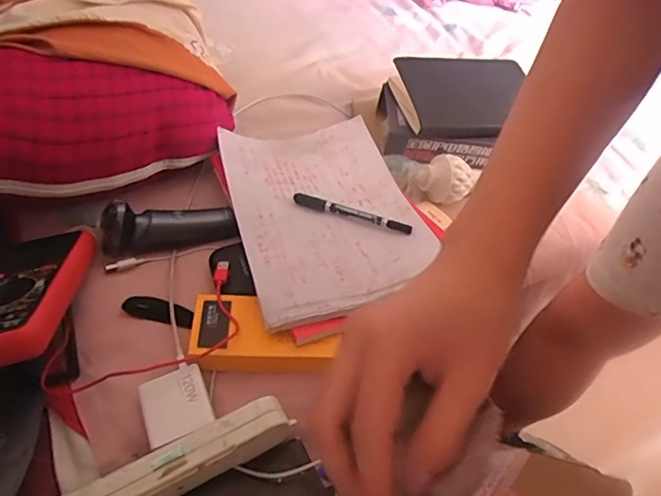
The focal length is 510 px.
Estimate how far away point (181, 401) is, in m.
0.442
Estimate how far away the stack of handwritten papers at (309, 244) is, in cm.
60.7
